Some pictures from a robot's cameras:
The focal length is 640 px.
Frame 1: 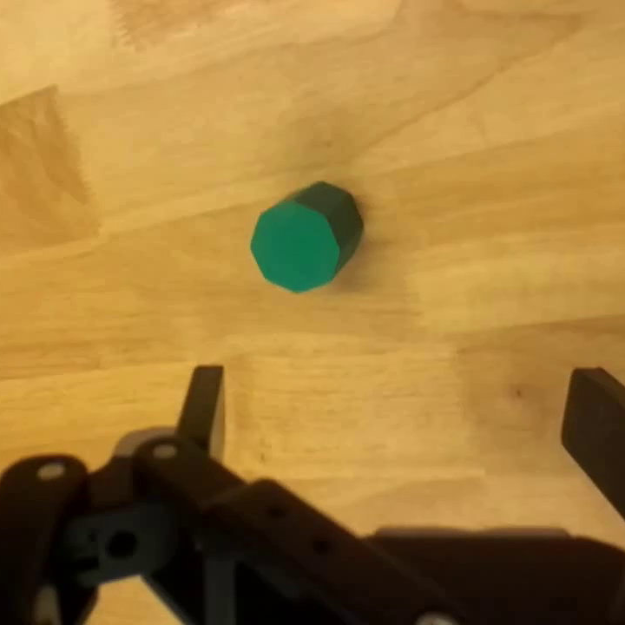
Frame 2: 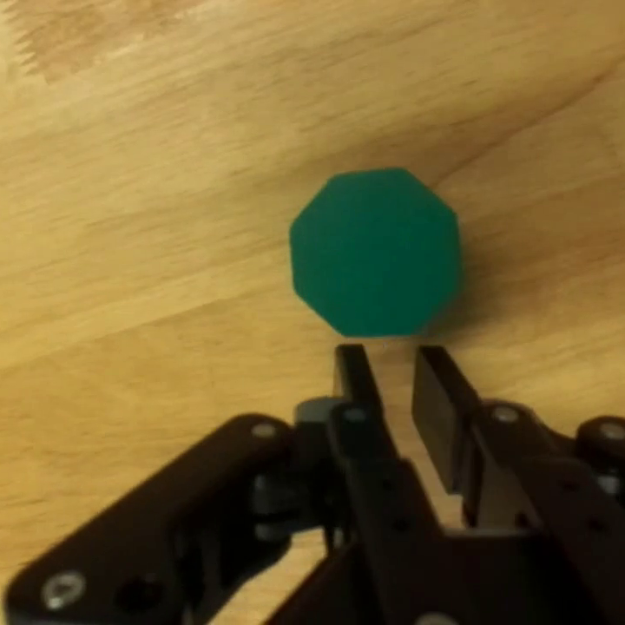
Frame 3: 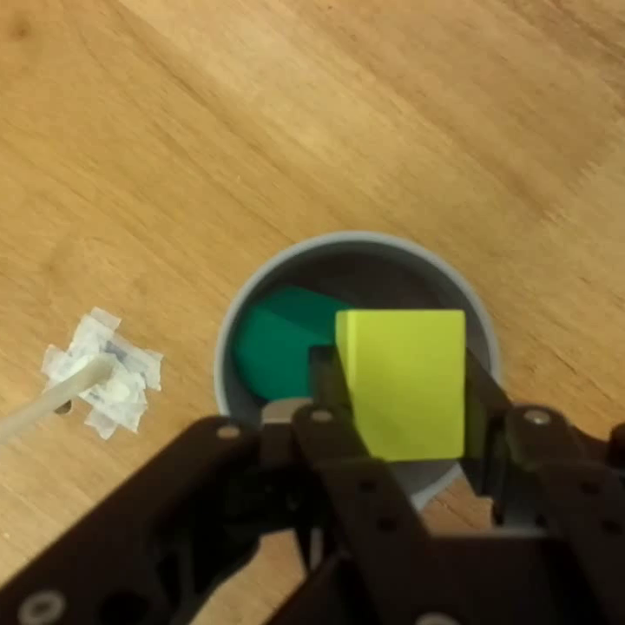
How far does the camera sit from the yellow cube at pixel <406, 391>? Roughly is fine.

6 in

